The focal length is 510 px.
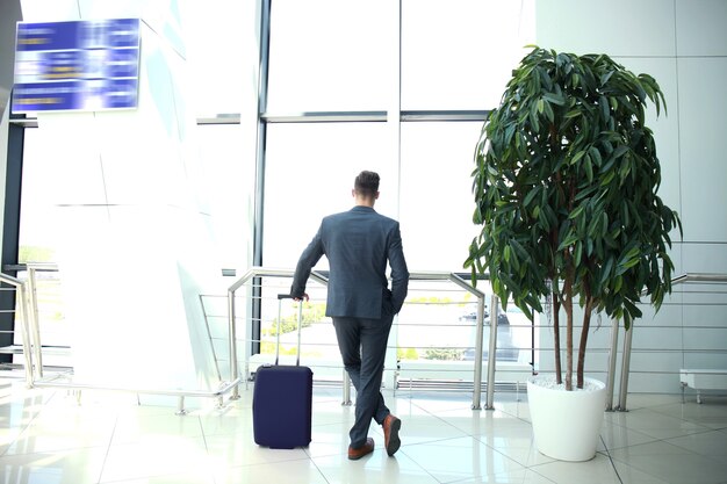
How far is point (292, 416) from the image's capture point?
2.82m

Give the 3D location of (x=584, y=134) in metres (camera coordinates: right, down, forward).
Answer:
(1.10, -0.54, 2.55)

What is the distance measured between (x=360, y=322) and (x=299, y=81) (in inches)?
129

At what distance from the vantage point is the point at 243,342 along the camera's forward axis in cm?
485

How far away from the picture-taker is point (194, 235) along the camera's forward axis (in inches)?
154

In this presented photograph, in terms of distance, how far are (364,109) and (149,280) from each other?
8.43ft

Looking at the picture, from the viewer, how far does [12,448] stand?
2.75m

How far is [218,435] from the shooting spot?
3.05 meters

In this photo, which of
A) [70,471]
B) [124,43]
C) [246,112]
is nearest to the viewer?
[70,471]

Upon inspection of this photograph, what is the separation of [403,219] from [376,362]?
2.43m

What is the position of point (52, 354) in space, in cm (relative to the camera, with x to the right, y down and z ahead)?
(-317, 115, 524)

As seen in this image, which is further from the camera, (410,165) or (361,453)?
(410,165)

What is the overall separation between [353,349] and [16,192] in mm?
4827

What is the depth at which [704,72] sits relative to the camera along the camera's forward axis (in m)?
4.41

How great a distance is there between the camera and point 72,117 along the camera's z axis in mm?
3604

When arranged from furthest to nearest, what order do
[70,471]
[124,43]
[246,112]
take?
[246,112], [124,43], [70,471]

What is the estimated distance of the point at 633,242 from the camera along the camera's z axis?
8.27 feet

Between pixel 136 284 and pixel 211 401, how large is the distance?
1032 mm

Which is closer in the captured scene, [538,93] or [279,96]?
[538,93]

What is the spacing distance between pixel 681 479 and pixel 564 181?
5.09ft

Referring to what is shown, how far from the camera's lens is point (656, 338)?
14.2 feet

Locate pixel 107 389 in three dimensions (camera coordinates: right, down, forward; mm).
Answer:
(-1673, 964, 3357)
